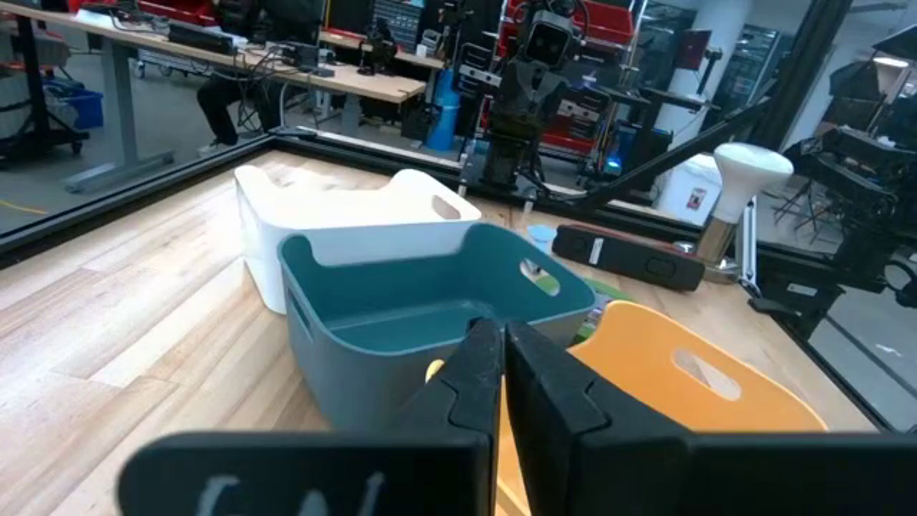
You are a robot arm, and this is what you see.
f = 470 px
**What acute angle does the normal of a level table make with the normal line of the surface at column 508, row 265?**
79 degrees

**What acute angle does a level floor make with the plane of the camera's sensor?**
64 degrees

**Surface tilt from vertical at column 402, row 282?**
13 degrees

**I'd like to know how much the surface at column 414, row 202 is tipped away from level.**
70 degrees

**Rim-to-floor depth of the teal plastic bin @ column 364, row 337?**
0.080 m

